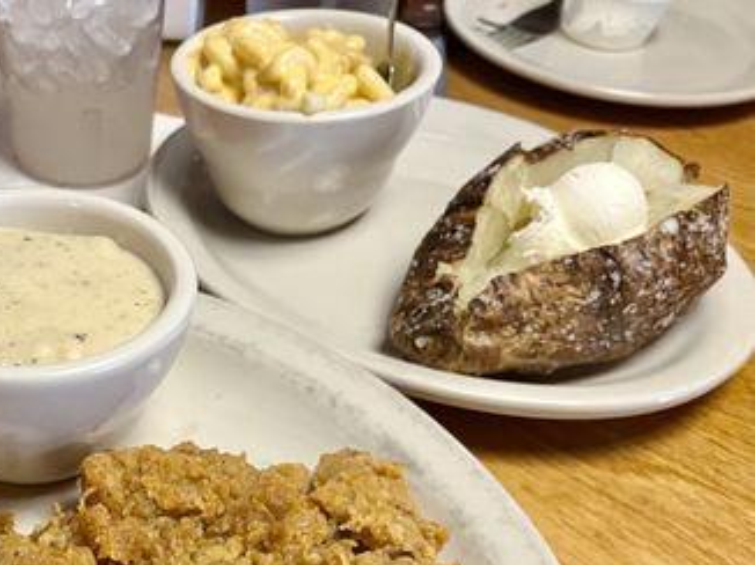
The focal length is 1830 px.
Find the true width of the baked potato.
8.1cm
Along whichever side is longest, how long is the baked potato?
12.7cm
Which lies at a shorter distance from the camera: the white ceramic bowl seen at (5, 394) or the baked potato?
the white ceramic bowl
How far is it from the bowl rim seen at (22, 373) over to the white ceramic bowl seen at (5, 394)?
0.8cm
